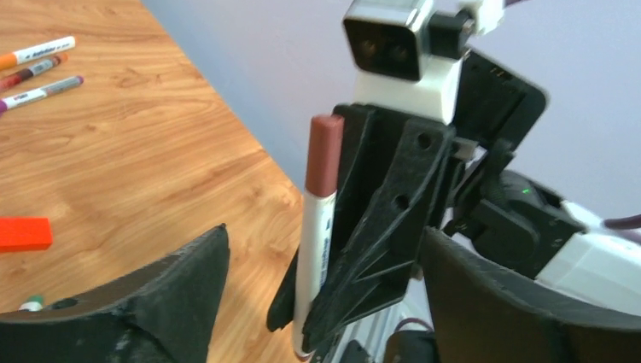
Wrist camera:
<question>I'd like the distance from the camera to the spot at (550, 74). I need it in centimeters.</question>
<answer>approx. 51.8 cm</answer>
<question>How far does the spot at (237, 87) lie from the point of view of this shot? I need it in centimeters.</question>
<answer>approx. 69.5 cm</answer>
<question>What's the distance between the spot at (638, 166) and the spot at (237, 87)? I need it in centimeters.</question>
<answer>approx. 65.3 cm</answer>
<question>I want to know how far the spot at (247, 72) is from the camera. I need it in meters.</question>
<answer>approx. 0.680 m</answer>
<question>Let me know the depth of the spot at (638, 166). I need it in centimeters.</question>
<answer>approx. 51.2 cm</answer>
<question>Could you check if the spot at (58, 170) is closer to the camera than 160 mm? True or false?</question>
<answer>false</answer>
